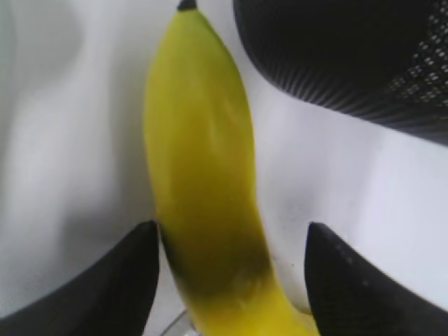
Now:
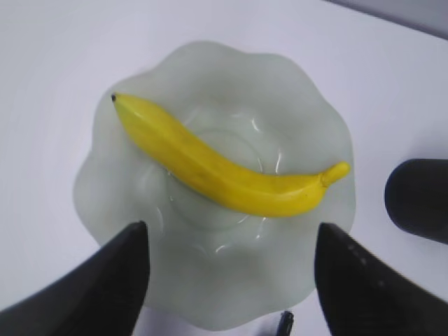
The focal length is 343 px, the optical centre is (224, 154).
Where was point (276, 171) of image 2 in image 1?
out of view
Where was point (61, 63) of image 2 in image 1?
out of view
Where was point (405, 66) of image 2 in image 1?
out of view
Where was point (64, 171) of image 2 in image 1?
out of view
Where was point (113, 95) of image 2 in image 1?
out of view
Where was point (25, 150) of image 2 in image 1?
out of view
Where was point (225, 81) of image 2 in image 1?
out of view
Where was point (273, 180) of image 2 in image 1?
out of view
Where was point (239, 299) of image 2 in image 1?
out of view
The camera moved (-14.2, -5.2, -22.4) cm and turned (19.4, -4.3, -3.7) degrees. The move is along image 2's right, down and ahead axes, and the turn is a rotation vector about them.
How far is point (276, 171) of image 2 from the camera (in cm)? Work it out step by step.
In image 1: out of view, so can't triangulate
Estimated depth ≈ 32.7 cm
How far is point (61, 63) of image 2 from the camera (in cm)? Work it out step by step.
In image 1: out of view, so can't triangulate
Estimated depth ≈ 28.8 cm
